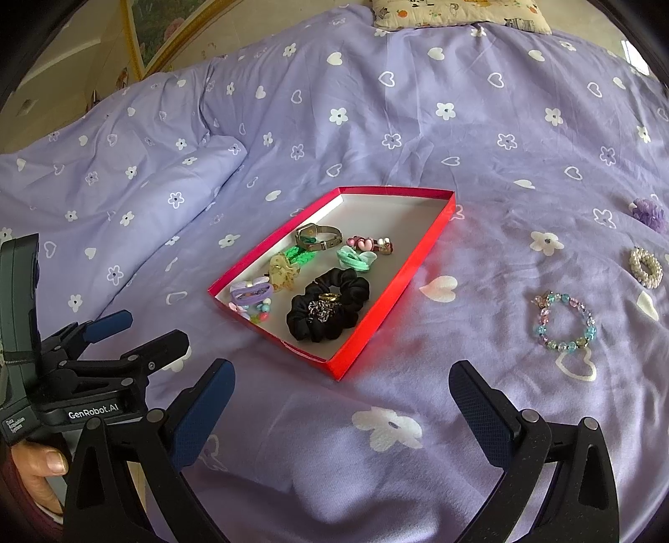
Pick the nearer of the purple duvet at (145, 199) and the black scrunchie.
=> black scrunchie
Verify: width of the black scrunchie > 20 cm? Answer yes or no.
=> No.
